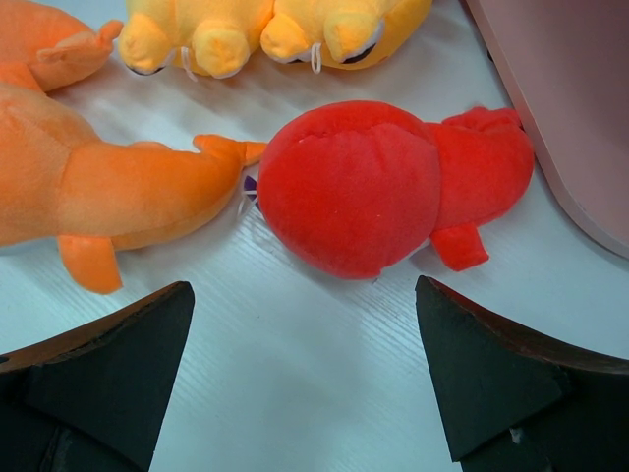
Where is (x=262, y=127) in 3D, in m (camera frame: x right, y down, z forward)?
(-0.044, -0.091, 0.316)

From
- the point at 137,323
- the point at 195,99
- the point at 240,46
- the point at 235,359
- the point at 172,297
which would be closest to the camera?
the point at 137,323

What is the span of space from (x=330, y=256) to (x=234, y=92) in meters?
0.184

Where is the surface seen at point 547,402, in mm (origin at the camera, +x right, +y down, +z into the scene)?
(38, 27, 64)

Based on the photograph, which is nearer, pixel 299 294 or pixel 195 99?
pixel 299 294

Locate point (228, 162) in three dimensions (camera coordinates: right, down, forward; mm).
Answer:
(-63, -54, 277)

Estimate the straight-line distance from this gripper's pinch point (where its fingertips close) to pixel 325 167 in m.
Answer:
0.083

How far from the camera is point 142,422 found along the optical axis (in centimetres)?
10.6

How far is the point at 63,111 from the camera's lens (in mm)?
243

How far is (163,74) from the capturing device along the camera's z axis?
1.082 feet

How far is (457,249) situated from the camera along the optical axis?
0.801 feet

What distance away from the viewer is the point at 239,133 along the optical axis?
1.034ft

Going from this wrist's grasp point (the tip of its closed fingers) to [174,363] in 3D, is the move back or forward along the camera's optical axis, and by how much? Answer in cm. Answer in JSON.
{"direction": "back", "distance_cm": 1.8}

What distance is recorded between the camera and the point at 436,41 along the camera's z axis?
0.328 metres

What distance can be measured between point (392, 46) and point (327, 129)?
4.36 inches

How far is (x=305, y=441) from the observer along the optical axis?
0.861 ft

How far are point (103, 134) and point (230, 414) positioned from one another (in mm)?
245

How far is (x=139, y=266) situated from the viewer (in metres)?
0.293

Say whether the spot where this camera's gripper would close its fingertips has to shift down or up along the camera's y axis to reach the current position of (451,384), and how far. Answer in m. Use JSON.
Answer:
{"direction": "down", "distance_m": 0.022}

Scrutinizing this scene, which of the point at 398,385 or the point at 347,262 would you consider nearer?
the point at 347,262

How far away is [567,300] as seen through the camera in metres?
0.277

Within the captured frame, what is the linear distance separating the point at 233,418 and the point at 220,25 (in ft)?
0.857

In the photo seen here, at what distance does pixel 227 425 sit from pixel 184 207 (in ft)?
0.497

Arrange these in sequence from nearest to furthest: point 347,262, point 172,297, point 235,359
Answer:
1. point 172,297
2. point 347,262
3. point 235,359

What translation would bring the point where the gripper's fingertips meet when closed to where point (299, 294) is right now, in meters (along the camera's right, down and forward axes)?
(-0.007, 0.021, 0.136)

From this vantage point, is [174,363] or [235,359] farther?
[235,359]

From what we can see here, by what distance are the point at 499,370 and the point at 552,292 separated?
0.782 ft
